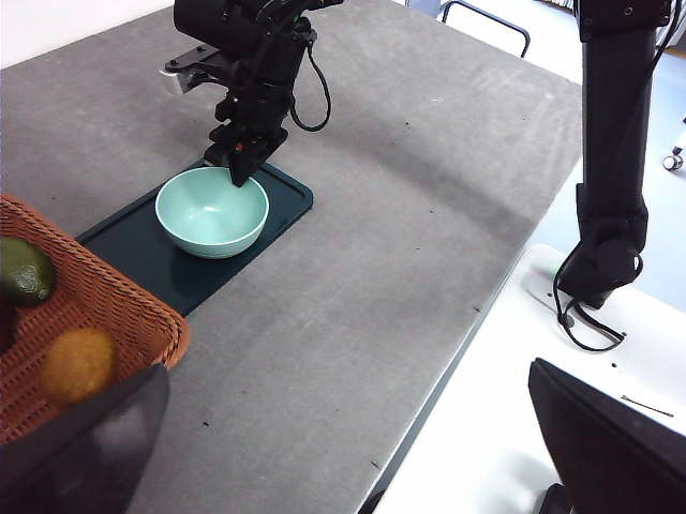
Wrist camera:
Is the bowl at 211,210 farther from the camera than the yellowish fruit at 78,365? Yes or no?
Yes
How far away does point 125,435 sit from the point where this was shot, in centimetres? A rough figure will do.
10
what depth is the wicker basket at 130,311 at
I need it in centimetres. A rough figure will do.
46
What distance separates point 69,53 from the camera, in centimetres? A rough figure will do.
79
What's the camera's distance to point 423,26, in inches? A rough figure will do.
40
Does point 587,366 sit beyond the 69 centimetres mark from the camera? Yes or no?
No
